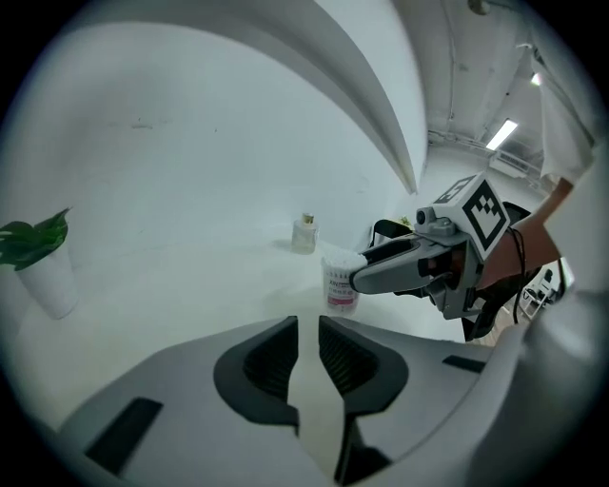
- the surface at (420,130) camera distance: 138.1 centimeters
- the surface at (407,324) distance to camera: 21.0 centimeters
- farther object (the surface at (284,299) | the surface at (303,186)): the surface at (303,186)
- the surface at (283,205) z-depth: 52.3 centimeters
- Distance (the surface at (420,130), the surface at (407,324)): 256.6 centimeters
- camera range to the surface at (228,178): 34.6 centimeters
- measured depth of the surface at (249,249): 35.1 centimeters
